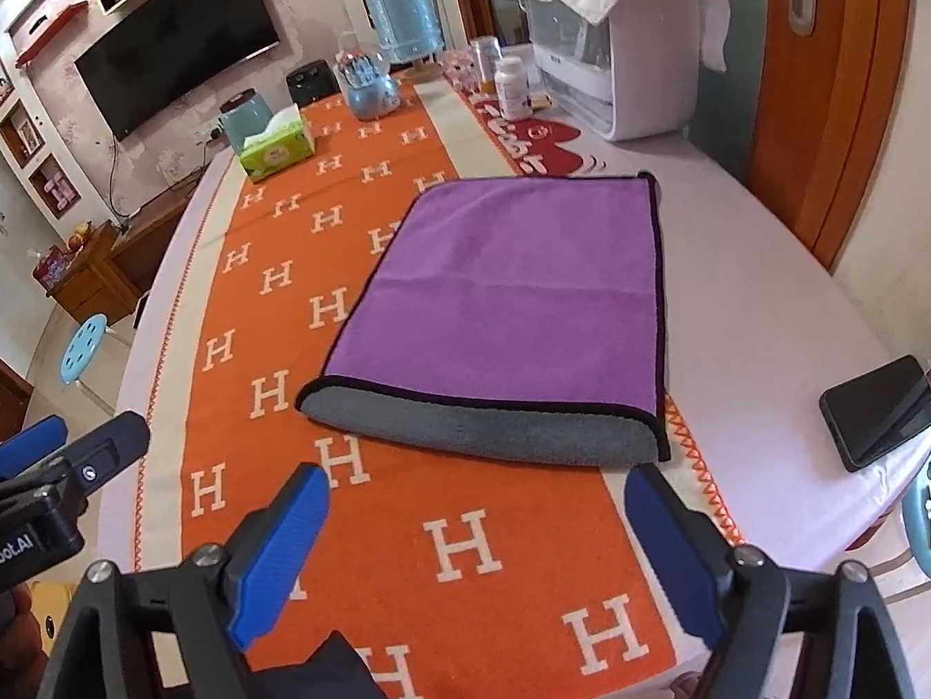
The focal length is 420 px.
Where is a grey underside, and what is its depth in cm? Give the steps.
Location: (553, 438)
Endpoints: (476, 456), (481, 408)
Apparent size = √((481 − 476)² + (456 − 408)²) = 48 px
Actual size ≈ 3.5 cm
Depth = focal length × actual size / apparent size = 420 × 3.5 / 48 = 30.6 cm
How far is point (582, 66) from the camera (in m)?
0.444
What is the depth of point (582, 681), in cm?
20.0
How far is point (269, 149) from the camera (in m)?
0.629
